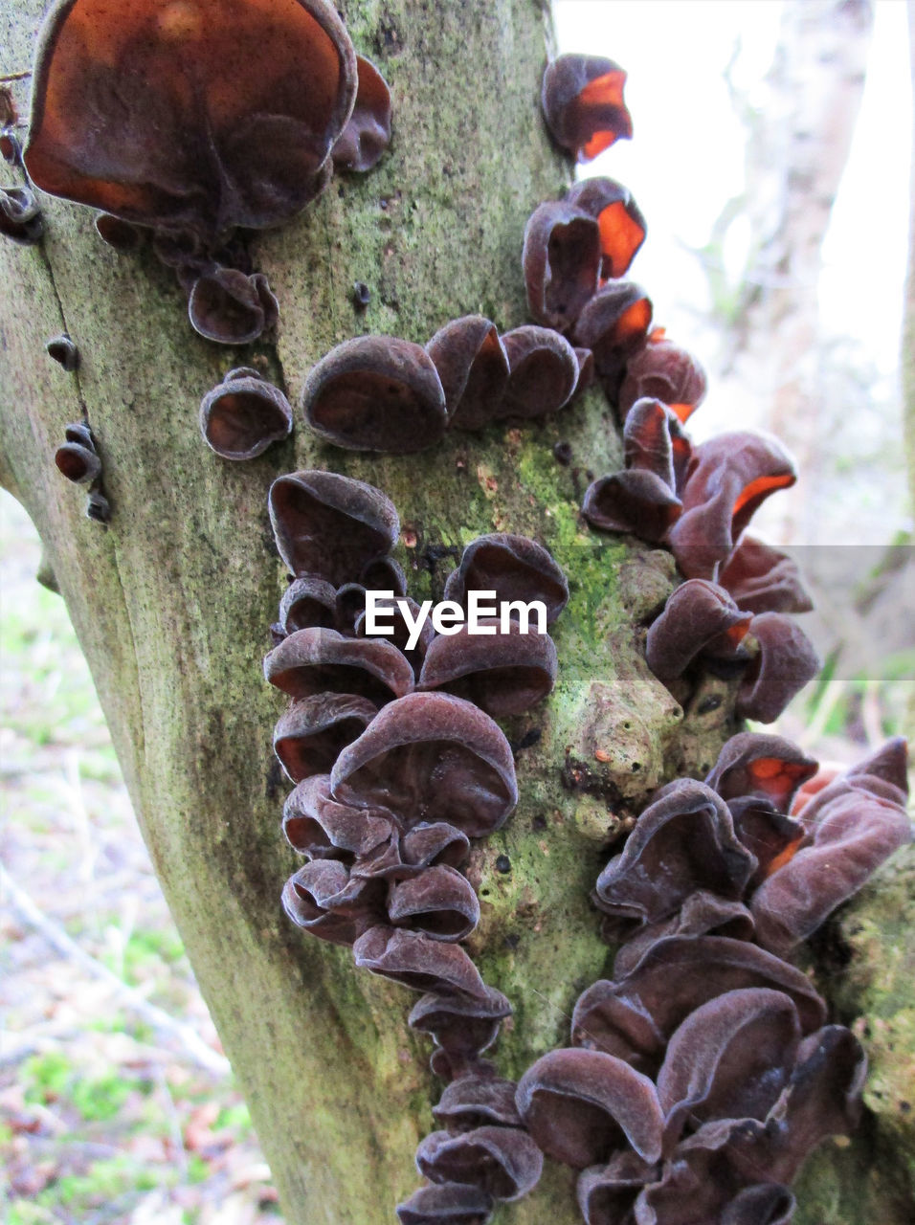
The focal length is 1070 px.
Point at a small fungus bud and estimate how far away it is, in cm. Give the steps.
Pixel: (585, 104)
Opposite edges: (573, 55), (596, 154)
Size in pixels = sqrt((596 - 573)^2 + (154 - 55)^2) = 102 px
True size: about 2.5 cm
Distance = focal length * true size / size in pixels = 1070 * 2.5 / 102 = 26.2 cm
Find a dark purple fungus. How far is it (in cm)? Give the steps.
Pixel: (430, 766)
Opposite edges: (342, 753), (513, 775)
Size in pixels = sqrt((513 - 342)^2 + (775 - 753)^2) = 172 px
True size: about 3.4 cm
Distance = focal length * true size / size in pixels = 1070 * 3.4 / 172 = 21.2 cm
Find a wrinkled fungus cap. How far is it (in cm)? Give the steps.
Pixel: (376, 396)
Opposite edges: (302, 389), (443, 405)
Size in pixels = sqrt((443 - 302)^2 + (405 - 389)^2) = 142 px
True size: about 2.9 cm
Distance = focal length * true size / size in pixels = 1070 * 2.9 / 142 = 21.9 cm
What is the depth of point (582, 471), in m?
0.256
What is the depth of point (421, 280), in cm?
23.7
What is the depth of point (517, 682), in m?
0.222
